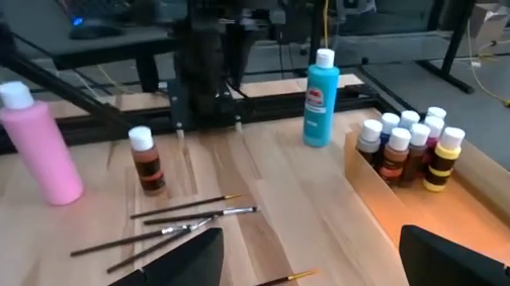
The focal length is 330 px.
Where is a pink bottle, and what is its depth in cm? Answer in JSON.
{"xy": [24, 115], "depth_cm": 36.7}
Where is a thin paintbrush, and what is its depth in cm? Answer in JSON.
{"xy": [230, 196], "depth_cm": 48.0}
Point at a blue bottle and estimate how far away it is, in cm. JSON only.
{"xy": [322, 71], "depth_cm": 51.2}
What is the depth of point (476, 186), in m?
0.500
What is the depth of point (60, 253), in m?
0.388
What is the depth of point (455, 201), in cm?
49.5
